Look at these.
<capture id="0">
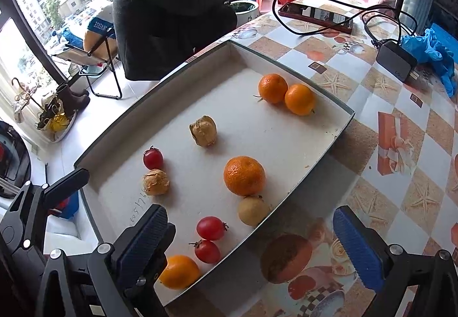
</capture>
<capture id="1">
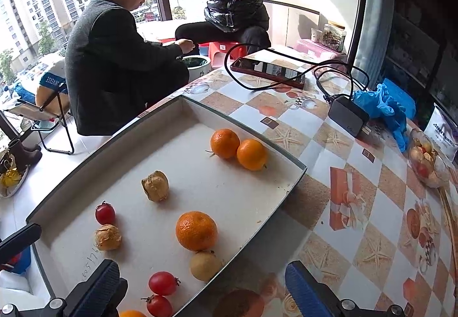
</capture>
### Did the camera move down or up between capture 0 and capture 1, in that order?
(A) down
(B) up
(B)

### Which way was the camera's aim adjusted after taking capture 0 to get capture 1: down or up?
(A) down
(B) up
(B)

